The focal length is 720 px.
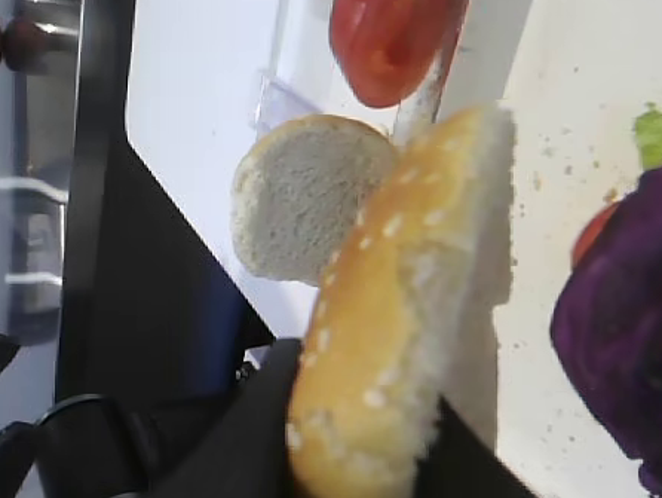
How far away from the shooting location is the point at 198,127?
1.838ft

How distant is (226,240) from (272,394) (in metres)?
0.437

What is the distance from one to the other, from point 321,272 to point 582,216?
13.0cm

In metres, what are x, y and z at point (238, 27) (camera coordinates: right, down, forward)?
(-0.064, -0.151, 0.488)

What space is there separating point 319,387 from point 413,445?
0.037 ft

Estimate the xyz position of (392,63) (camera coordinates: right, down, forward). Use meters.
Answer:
(0.025, -0.077, 0.294)

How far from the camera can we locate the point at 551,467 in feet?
0.929

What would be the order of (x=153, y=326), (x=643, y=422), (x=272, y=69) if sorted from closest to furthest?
1. (x=643, y=422)
2. (x=272, y=69)
3. (x=153, y=326)

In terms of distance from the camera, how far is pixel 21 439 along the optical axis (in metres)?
0.384

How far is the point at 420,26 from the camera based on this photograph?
0.958 ft

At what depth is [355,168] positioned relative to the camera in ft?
1.055

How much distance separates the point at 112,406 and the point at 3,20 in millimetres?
923

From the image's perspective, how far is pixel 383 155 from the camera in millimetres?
323

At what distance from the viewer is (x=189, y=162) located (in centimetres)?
58.0

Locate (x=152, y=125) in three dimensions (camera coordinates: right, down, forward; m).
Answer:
(-0.161, -0.111, 0.650)

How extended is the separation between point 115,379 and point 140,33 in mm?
483

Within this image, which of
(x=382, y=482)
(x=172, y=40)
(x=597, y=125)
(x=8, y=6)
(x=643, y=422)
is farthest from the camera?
(x=8, y=6)

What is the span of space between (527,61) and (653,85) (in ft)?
0.180

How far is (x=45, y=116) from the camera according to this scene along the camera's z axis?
3.206ft

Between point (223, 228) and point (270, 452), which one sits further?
point (223, 228)

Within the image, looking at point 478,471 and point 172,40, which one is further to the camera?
point 172,40

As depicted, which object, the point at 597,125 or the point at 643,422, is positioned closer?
the point at 643,422

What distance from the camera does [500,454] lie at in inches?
12.02
